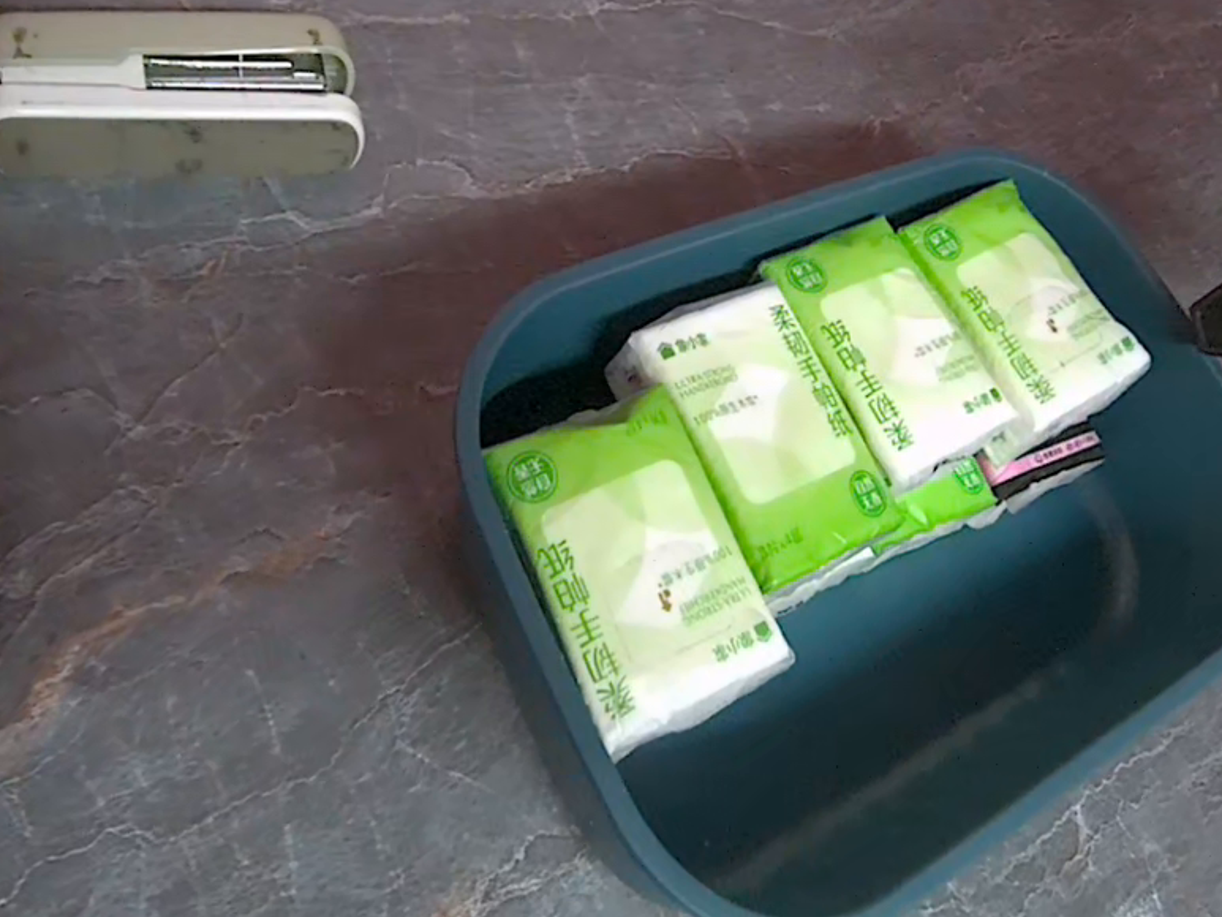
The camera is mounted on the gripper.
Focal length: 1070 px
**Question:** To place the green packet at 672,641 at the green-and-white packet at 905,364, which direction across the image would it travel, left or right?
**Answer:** Right.

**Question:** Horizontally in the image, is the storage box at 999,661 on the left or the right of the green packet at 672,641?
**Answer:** Right.

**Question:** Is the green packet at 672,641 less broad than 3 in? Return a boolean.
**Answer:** True

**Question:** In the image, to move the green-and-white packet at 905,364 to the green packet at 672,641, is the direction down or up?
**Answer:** Down.

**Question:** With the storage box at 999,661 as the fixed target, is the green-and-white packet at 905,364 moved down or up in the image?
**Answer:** Down.

